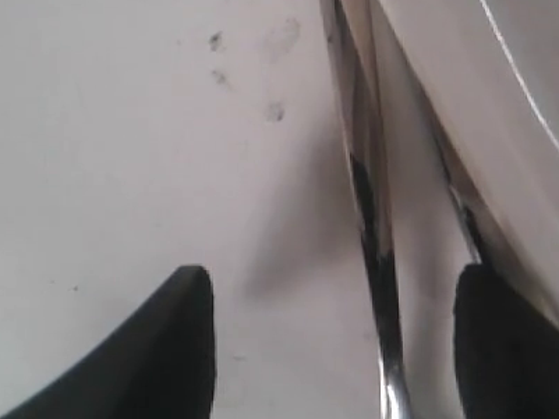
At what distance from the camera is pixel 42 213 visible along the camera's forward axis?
138 mm

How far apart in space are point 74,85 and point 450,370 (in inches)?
3.65

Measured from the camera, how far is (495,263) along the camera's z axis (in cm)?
13.6

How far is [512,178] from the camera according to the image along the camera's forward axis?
0.433 feet

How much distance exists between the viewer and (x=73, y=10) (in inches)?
5.38

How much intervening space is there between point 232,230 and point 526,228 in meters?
0.058

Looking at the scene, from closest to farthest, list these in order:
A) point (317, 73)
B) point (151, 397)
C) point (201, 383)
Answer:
point (151, 397), point (201, 383), point (317, 73)

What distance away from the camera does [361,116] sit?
13.5 cm

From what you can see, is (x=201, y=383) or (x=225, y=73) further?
(x=225, y=73)

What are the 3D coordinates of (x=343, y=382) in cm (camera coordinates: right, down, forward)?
(1.3, 3.3, 13.8)

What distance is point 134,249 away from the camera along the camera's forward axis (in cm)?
13.7

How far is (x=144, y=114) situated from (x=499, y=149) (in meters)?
0.070

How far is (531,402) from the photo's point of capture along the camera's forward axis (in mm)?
83

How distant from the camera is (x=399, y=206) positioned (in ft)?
0.446

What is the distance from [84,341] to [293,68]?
0.216 feet

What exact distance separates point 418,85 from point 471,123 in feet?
0.041

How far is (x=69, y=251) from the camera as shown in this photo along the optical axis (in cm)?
13.8

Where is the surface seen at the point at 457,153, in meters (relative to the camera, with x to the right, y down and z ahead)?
(0.035, -0.011, 0.132)

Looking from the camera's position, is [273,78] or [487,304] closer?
[487,304]

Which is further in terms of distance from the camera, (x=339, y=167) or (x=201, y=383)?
(x=339, y=167)

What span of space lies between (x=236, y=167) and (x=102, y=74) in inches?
1.27

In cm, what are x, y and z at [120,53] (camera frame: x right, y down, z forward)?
(-3.2, -3.1, 13.6)

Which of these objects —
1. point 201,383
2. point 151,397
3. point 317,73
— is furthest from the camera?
point 317,73
